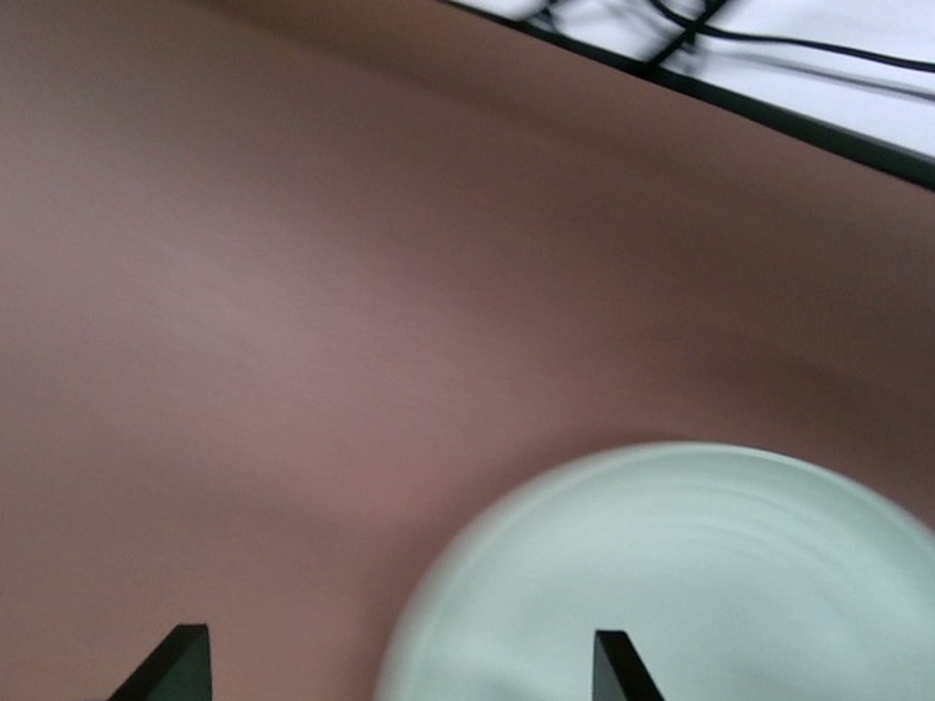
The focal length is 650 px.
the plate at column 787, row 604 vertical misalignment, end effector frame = Down by 1.0 inches
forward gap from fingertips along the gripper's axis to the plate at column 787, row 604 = 3.1 inches
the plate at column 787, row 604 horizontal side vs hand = Right
